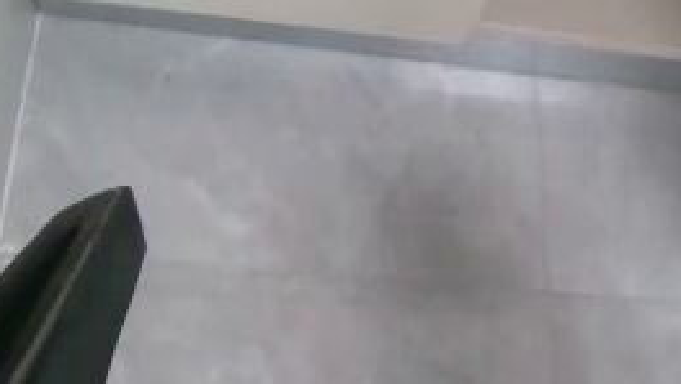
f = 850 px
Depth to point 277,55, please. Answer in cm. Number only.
93.8

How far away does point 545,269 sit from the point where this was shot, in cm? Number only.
89.0

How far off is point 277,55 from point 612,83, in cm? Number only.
40.1

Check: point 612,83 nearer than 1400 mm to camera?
Yes.

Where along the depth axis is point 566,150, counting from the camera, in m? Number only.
0.952

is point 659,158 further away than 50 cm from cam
Yes.

